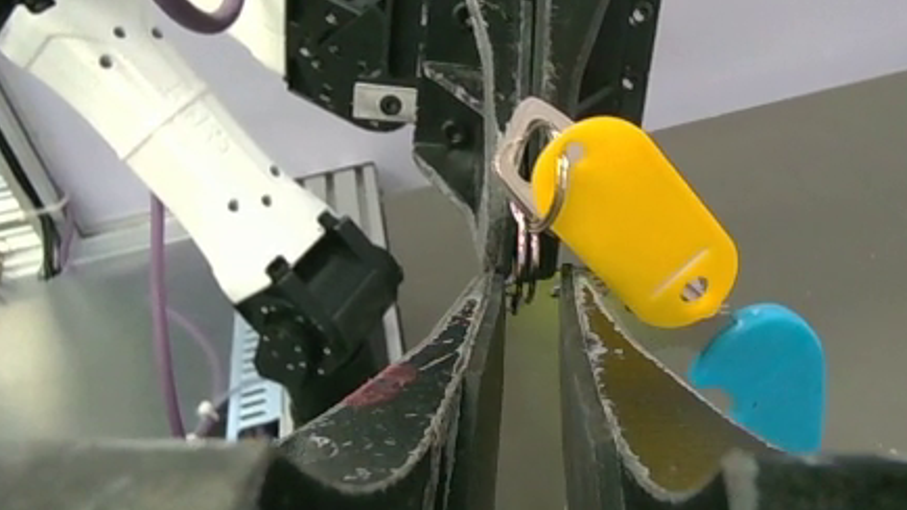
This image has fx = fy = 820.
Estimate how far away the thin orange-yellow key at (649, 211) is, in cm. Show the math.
Real size ~ 2.1 cm
Opposite edges: (591, 270), (682, 179)
Size in pixels = sqrt((682 - 591)**2 + (270 - 179)**2) = 129 px
Depth = focal length * real size / size in pixels = 820 * 2.1 / 129 = 13.3 cm
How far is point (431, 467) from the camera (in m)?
0.072
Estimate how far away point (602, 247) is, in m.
0.137
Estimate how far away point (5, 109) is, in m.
0.687
